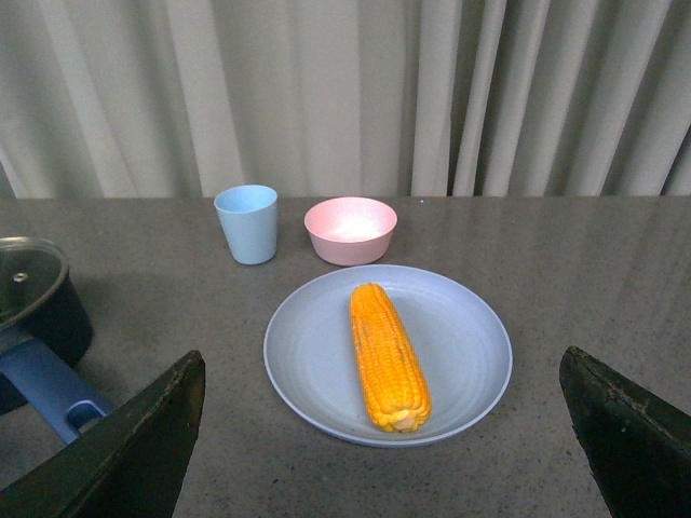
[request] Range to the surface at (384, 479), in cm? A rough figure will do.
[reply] 31 centimeters from the camera.
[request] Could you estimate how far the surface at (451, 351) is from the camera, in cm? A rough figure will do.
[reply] Its depth is about 41 centimeters.
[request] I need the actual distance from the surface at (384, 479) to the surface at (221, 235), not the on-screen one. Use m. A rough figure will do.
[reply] My estimate is 0.41 meters.
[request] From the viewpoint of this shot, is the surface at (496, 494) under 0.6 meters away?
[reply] Yes
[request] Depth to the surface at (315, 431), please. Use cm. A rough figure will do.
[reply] Approximately 34 centimeters.
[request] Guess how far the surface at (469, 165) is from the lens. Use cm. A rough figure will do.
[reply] 67 centimeters from the camera.
